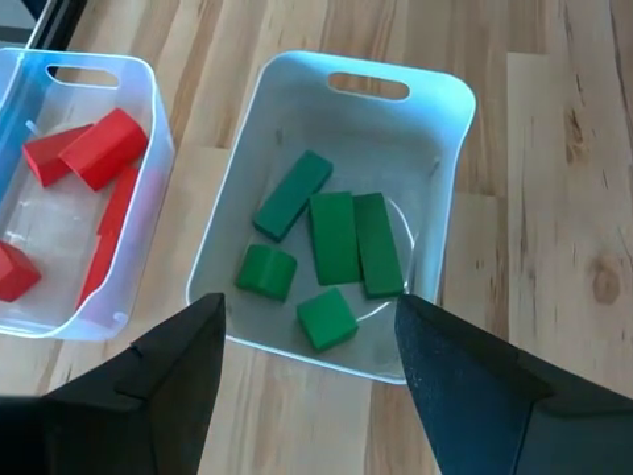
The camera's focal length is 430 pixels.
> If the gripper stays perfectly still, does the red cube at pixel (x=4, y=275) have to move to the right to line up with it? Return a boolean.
true
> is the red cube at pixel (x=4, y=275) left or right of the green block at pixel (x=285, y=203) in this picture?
left
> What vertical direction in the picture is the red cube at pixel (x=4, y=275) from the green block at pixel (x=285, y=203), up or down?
down
